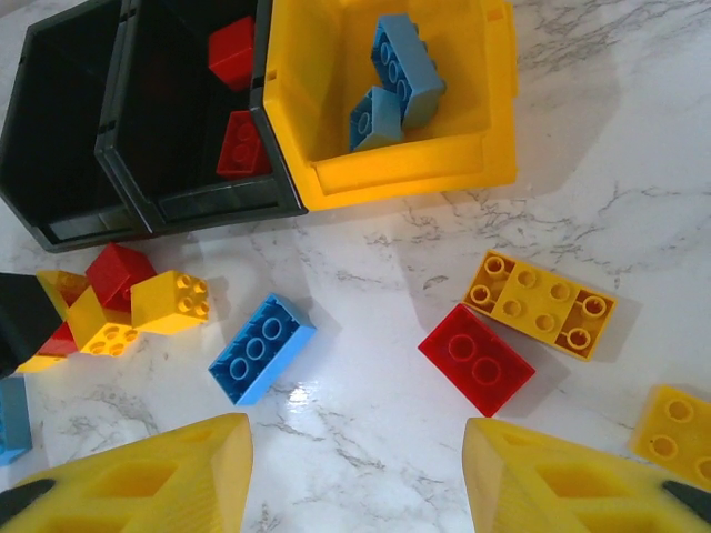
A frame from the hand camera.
Is the arm lined up on the blue brick at (376, 128), give or take 2 centimetres? True or false? Answer: False
how far ahead along the gripper direction is the yellow bin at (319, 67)
Roughly is fine. Say it as you would aloud. Answer: Twenty-three centimetres
Hey, is the blue lego at (278, 332) within 13 centimetres of your fingertips right now? True or false? Answer: False
how much sideways and how much vertical for the gripper to target the yellow bin
Roughly is fine. Say it as you would aloud. Answer: Left by three centimetres, then up by seven centimetres
Must the end effector translate rightward to align with the yellow lego at (541, 304)? True or false? Answer: True
How far is the blue brick at (376, 128) in front of your fingers, counting only the direction they point? Roughly is fine. Say it as you would aloud. Answer: Nineteen centimetres
